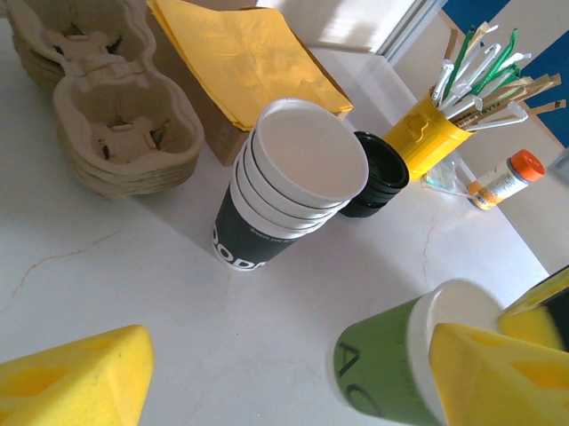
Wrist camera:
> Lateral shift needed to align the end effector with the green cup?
Right: 5.7 cm.
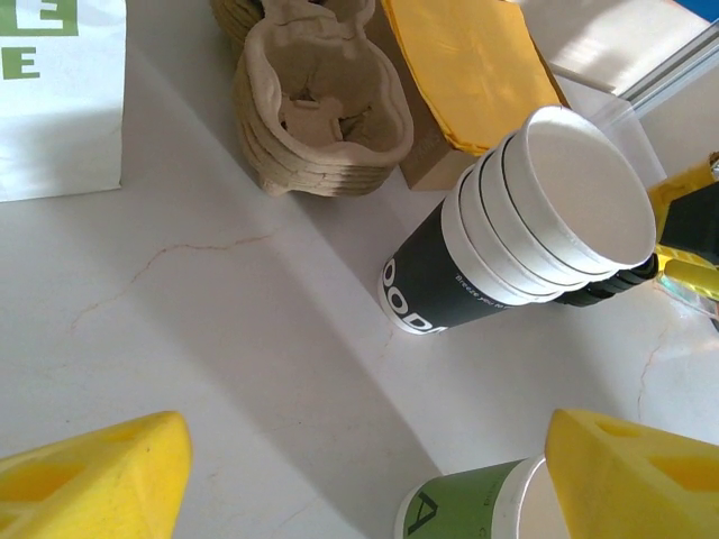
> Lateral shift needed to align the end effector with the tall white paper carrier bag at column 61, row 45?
Left: 11.4 cm.
